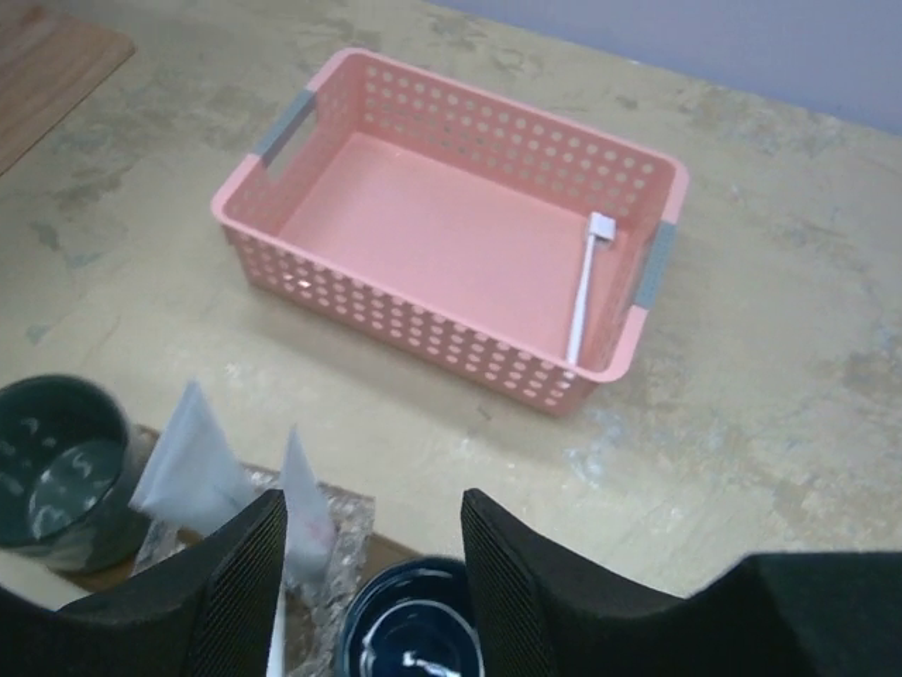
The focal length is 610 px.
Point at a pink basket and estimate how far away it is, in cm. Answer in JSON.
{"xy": [405, 224], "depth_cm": 52.3}
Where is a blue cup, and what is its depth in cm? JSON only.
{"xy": [409, 633], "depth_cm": 29.9}
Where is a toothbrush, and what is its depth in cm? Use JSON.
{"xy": [603, 229], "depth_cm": 51.0}
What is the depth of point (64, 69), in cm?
59.1
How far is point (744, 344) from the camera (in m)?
0.48
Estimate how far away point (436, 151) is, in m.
0.55
